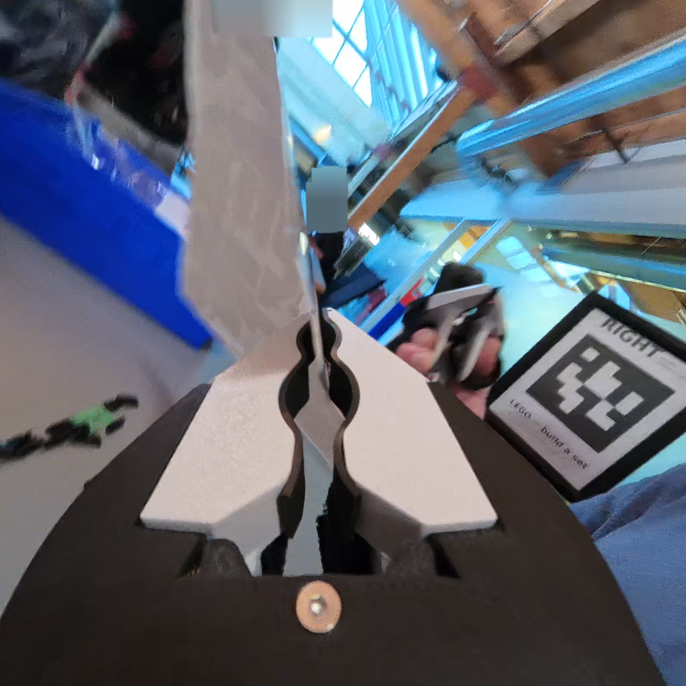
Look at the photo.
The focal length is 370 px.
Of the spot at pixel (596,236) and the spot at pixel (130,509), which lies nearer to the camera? the spot at pixel (130,509)
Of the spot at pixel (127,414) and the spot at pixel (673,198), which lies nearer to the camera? the spot at pixel (127,414)
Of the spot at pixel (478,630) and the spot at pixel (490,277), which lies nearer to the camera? the spot at pixel (478,630)
